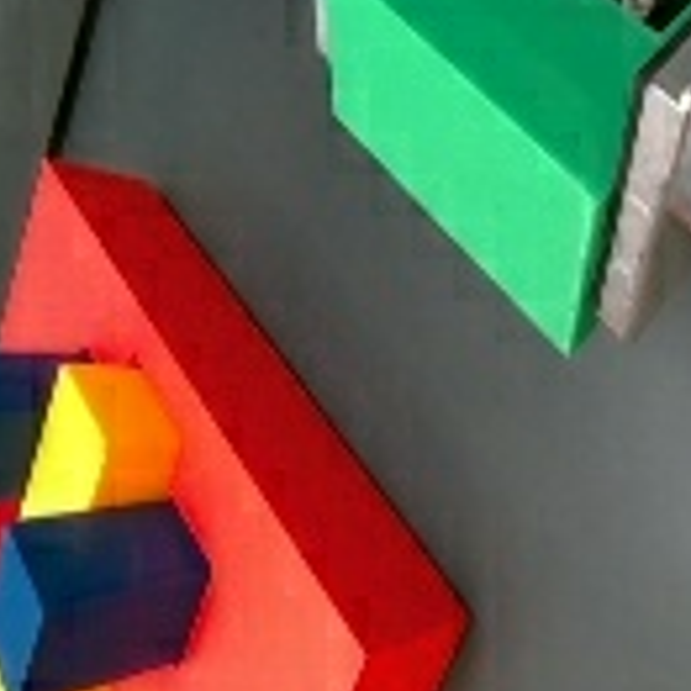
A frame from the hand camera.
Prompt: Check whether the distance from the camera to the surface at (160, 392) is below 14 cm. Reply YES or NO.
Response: NO

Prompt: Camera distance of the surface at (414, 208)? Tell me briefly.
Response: The z-distance from the camera to the surface at (414, 208) is 29.5 cm.

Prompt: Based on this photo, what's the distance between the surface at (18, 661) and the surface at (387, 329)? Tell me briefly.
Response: Taking depth into account, the surface at (18, 661) and the surface at (387, 329) are 14.1 cm apart.

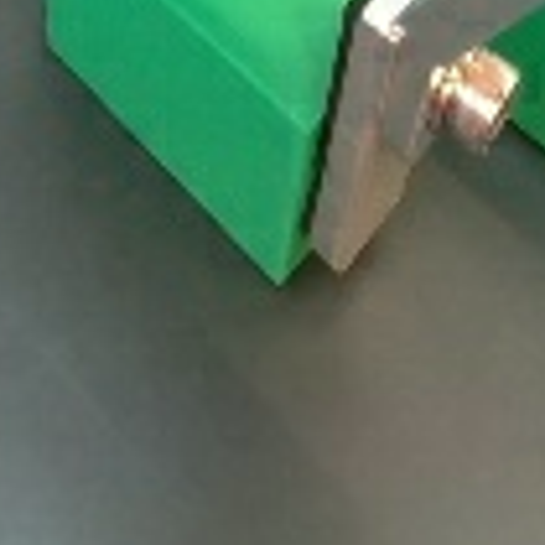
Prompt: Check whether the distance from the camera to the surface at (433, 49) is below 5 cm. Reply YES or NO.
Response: NO

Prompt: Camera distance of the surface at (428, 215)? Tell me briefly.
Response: The z-distance from the camera to the surface at (428, 215) is 15.3 cm.

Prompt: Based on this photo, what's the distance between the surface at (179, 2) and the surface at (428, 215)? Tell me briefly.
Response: Taking depth into account, the surface at (179, 2) and the surface at (428, 215) are 5.4 cm apart.

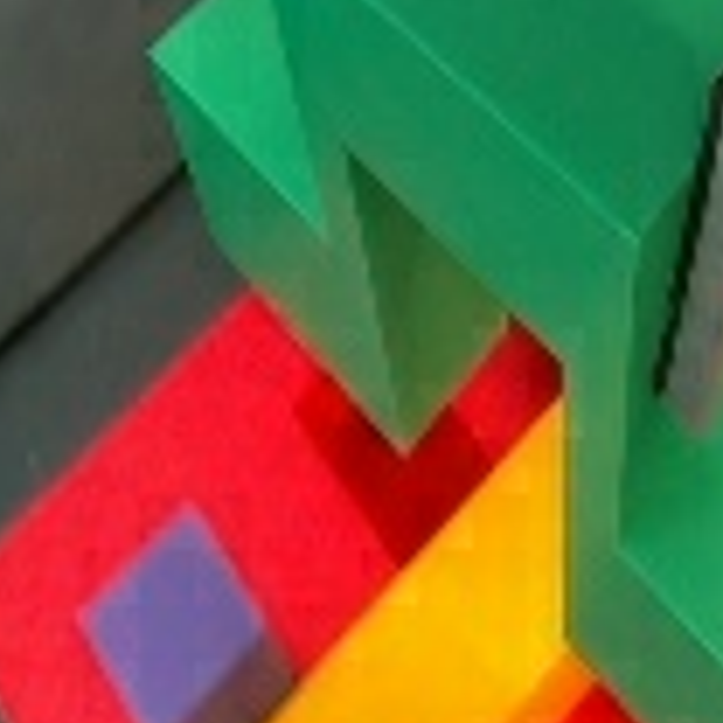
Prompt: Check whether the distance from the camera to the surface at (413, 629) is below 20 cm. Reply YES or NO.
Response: NO

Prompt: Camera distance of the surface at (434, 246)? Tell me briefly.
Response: The z-distance from the camera to the surface at (434, 246) is 19.7 cm.

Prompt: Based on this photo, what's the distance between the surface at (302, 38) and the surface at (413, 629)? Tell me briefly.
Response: Taking depth into account, the surface at (302, 38) and the surface at (413, 629) are 12.7 cm apart.

